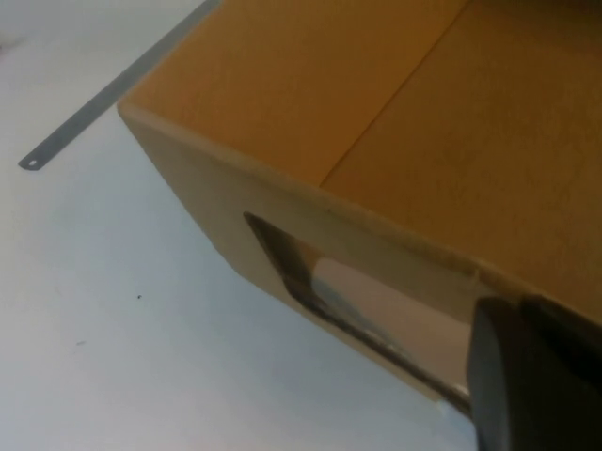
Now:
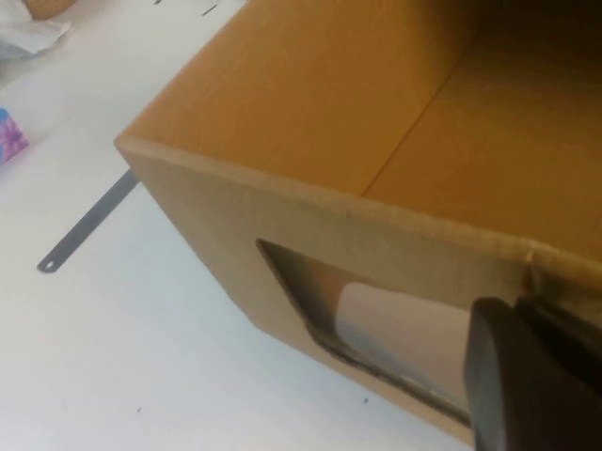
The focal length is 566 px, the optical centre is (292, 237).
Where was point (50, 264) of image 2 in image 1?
[33, 162]
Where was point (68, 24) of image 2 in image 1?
out of view
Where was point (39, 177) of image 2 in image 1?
[14, 78]
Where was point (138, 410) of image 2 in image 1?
[139, 298]
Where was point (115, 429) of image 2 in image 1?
[115, 315]
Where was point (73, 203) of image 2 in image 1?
[55, 106]
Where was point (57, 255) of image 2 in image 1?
[41, 154]
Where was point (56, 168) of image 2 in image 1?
[34, 72]
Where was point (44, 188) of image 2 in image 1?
[21, 90]
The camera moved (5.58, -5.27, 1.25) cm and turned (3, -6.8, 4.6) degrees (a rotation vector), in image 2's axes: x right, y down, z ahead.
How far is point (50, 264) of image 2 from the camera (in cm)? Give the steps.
Same point in image 1: (33, 162)
Lens distortion: small
Without the rotation = (33, 162) rotated by (-3, 6.8, -4.6) degrees = (108, 212)
Disparity in x = 108 − 50 = 58 px
Pixels from centre = 108 − 292 = -184 px
Depth = (focal length × move right − pixels from centre × move ahead) ÷ disparity = (566 × 5.58 − (-184) × 1.25) ÷ 58 = (3158.28 − (-230)) ÷ 58 = 3388.28 ÷ 58 = 58.4 cm
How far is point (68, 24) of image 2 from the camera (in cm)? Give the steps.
Same point in image 1: out of view, so can't triangulate
Depth by eye ≈ 108.7 cm
